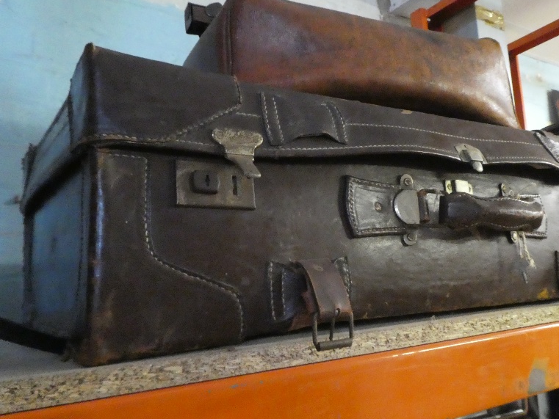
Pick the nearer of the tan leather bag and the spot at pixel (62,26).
the tan leather bag
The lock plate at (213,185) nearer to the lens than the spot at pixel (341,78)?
yes
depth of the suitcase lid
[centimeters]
60.5 cm
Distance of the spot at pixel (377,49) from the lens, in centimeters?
83.2 cm
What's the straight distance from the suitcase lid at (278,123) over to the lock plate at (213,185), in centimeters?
9.8 cm
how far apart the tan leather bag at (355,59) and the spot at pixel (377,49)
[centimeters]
4.4 cm
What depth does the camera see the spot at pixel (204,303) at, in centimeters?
53.9 cm
